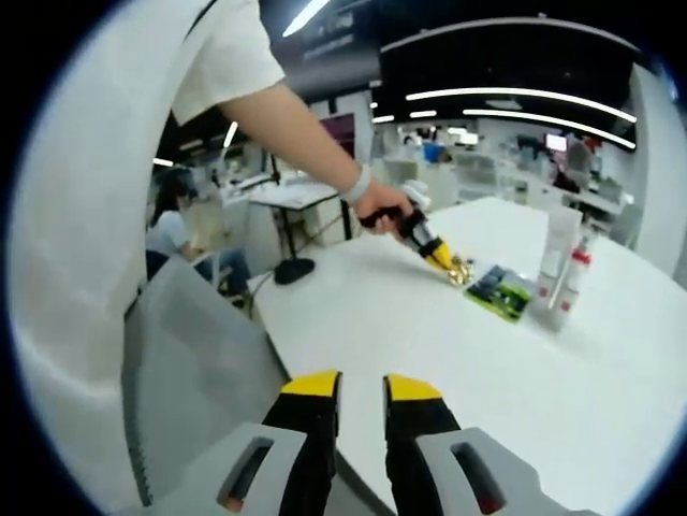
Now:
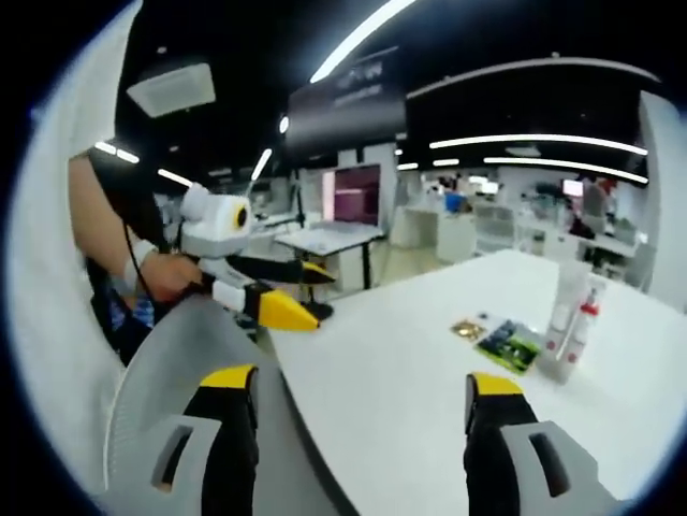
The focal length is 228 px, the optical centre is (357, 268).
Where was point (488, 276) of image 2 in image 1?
[473, 223]
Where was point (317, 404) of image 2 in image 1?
[306, 364]
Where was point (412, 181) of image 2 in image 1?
[389, 132]
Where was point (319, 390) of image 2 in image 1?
[307, 349]
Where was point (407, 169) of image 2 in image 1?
[383, 121]
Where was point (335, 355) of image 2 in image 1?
[320, 310]
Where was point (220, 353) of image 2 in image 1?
[200, 323]
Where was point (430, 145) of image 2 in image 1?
[407, 97]
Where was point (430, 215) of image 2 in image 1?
[409, 165]
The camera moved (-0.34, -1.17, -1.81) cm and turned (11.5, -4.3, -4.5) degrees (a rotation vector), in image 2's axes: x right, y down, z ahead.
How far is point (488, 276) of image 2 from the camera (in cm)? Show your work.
In image 1: (473, 223)
Lens distortion: too large to triangulate
Depth ≈ 67.7 cm
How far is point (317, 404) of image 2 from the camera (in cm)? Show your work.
In image 1: (306, 364)
Lens distortion: too large to triangulate
Depth ≈ 27.6 cm
